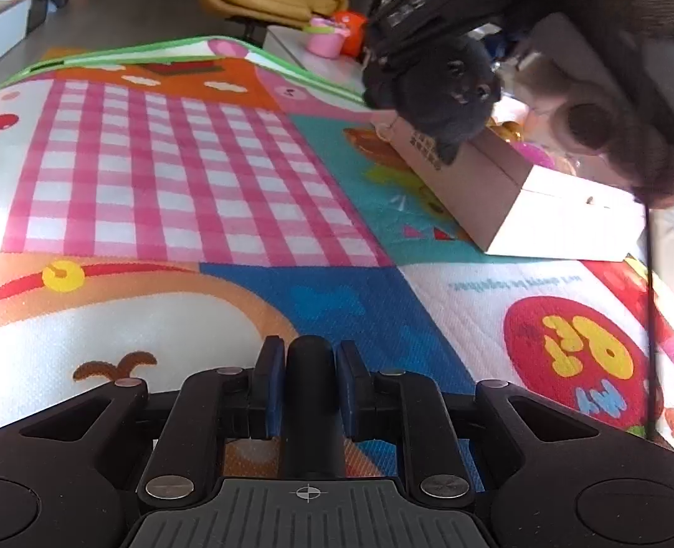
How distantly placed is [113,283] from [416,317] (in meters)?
0.137

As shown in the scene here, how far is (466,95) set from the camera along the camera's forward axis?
0.544 feet

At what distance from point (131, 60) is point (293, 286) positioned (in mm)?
293

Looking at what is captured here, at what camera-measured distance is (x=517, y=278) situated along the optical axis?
0.287 metres

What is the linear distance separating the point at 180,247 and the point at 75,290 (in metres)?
0.054

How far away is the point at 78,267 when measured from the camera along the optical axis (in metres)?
0.161

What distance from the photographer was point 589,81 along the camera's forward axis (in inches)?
5.33

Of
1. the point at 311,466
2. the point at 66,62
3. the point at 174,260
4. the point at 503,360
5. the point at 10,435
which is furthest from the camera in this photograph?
the point at 66,62

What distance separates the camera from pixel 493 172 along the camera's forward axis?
28.3 cm

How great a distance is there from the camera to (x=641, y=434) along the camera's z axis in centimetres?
20.2

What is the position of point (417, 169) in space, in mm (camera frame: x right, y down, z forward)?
(64, -81, 357)

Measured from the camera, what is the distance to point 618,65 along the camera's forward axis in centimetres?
12.1

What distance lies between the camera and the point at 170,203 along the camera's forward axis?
0.215 m

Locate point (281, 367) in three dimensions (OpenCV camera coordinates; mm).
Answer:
(-14, 25, 120)

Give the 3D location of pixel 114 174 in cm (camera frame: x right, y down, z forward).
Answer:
(-11.2, -4.9, 21.4)

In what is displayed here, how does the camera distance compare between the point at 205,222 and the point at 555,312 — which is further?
the point at 555,312

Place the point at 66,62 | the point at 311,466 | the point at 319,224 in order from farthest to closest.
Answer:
the point at 66,62
the point at 319,224
the point at 311,466

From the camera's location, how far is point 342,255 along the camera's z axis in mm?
237

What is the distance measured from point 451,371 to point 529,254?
0.501 feet

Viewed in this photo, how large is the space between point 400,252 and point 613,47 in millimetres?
163

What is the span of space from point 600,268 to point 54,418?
392 millimetres

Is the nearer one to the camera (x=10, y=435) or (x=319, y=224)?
(x=10, y=435)
